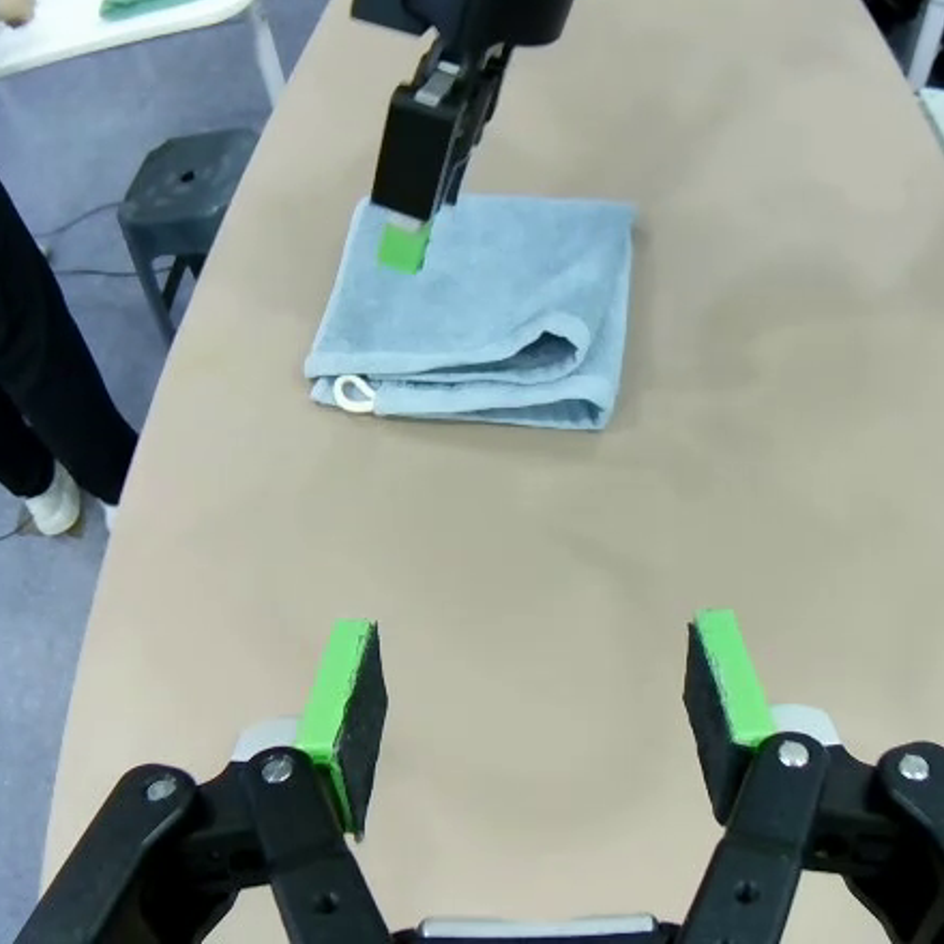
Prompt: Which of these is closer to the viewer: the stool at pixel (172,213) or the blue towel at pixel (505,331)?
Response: Looks like the blue towel.

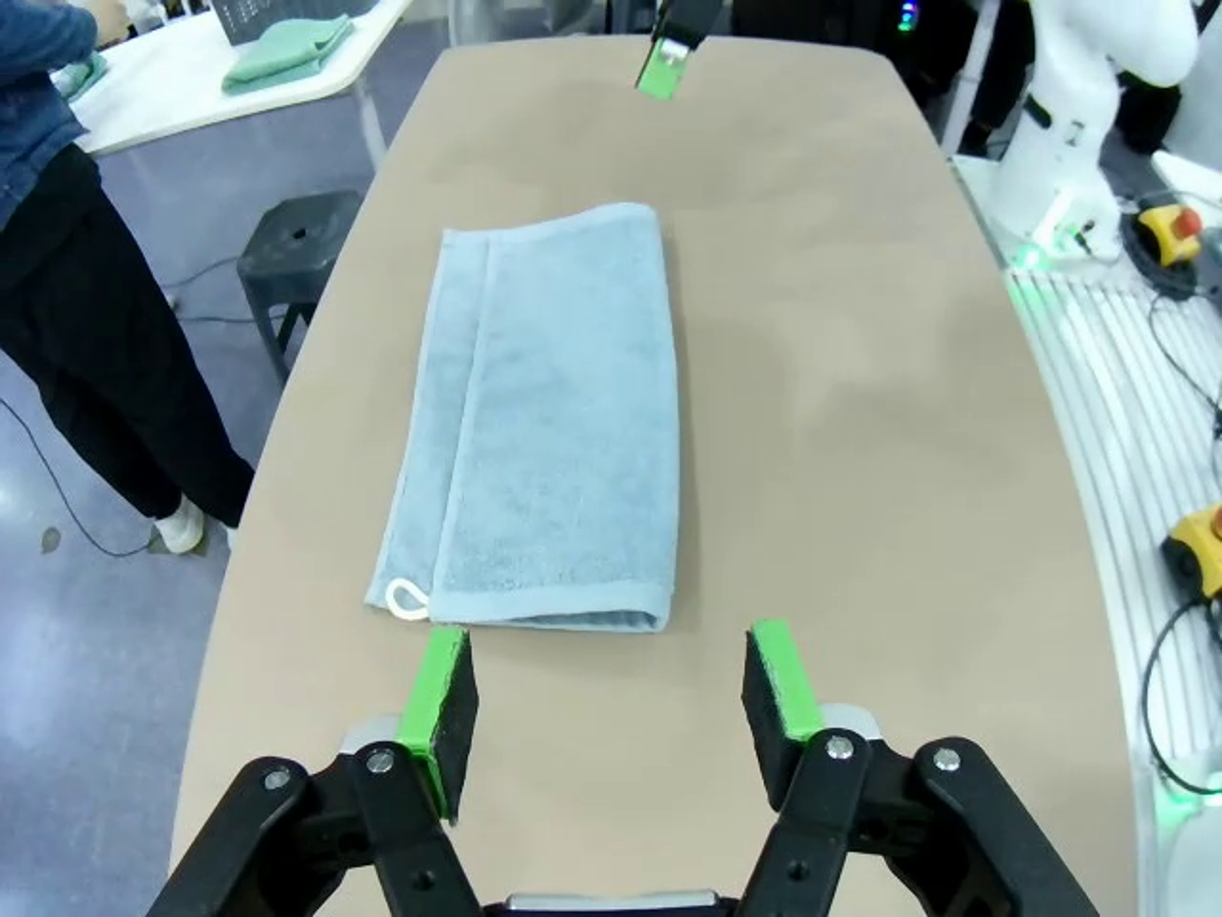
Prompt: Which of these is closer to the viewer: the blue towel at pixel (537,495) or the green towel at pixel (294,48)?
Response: Looks like the blue towel.

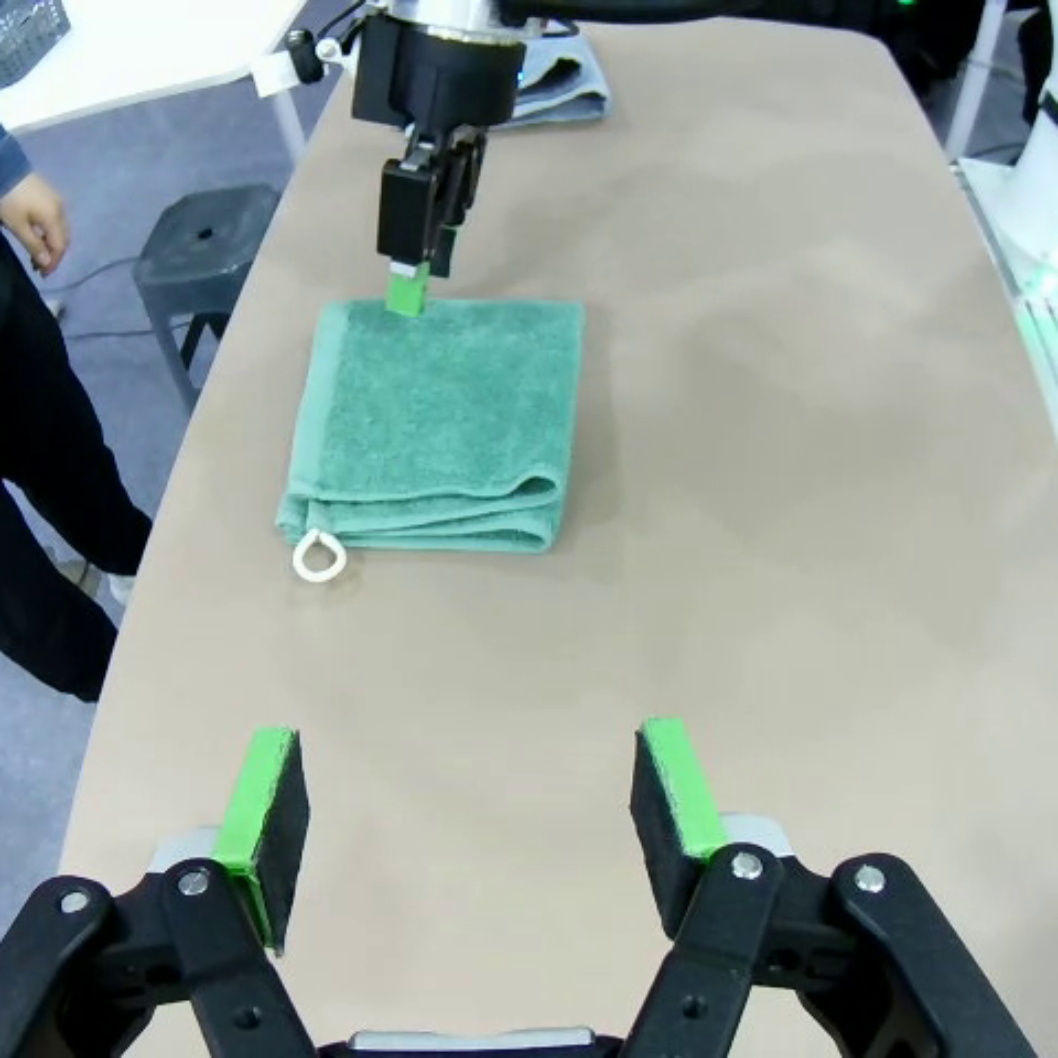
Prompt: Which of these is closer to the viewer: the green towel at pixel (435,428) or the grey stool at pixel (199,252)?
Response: Looks like the green towel.

